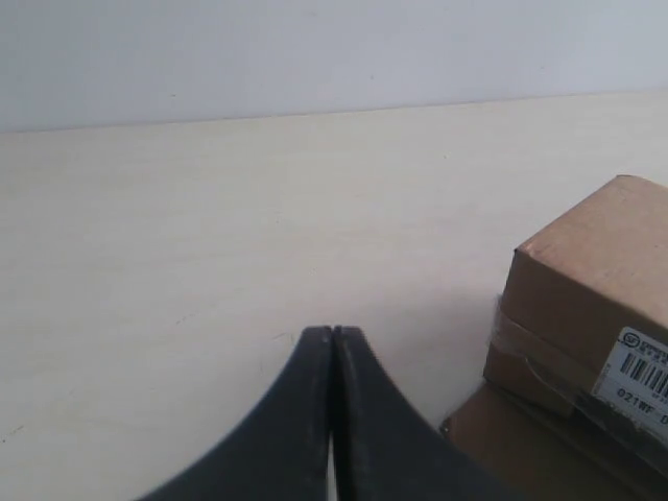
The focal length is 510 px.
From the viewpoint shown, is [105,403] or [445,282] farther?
[445,282]

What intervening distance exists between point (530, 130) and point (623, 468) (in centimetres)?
46.7

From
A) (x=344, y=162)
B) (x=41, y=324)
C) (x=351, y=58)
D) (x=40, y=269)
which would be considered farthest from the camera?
(x=351, y=58)

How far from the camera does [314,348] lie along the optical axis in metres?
0.10

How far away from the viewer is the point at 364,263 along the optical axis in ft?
1.40

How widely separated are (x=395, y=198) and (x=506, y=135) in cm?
22.1

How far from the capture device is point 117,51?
58.5cm

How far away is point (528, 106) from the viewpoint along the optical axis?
72.3 centimetres

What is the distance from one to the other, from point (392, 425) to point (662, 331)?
0.20 m

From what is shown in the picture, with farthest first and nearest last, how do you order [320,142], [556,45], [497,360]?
[556,45]
[320,142]
[497,360]

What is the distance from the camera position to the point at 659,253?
0.27 metres

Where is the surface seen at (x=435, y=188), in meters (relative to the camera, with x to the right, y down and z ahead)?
(0.107, -0.040, 0.531)

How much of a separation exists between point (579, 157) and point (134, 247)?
492 mm

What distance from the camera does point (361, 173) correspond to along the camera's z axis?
554 millimetres

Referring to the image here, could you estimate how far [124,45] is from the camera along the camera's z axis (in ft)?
1.91

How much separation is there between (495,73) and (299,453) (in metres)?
0.73

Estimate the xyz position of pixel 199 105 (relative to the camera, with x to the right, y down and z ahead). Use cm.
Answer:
(-16.5, -15.2, 64.5)

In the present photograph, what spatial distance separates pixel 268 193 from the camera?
51.5 cm

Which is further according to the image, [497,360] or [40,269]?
[40,269]

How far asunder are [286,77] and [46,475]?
50.2 centimetres

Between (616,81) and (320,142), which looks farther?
(616,81)

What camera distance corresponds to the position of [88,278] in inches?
15.92

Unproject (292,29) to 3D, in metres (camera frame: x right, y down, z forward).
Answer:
(-0.047, -0.235, 0.615)
